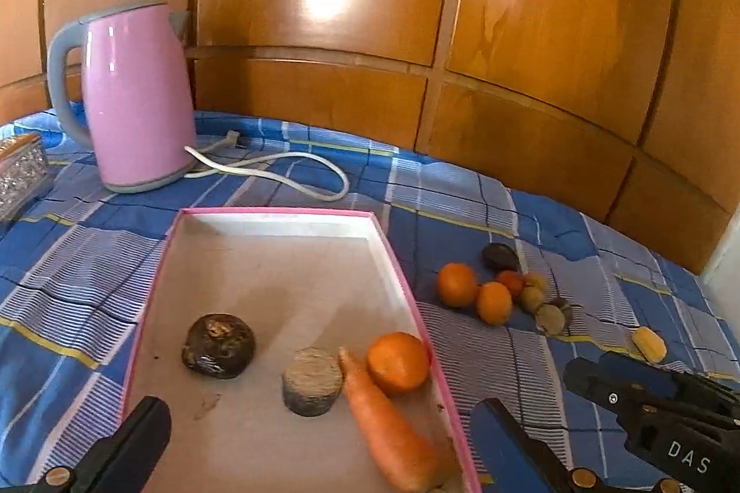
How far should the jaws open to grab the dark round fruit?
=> 4.6 centimeters
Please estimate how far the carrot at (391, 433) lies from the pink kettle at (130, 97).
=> 42.5 centimeters
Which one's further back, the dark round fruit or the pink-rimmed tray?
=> the pink-rimmed tray
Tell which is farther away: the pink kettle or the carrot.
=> the pink kettle
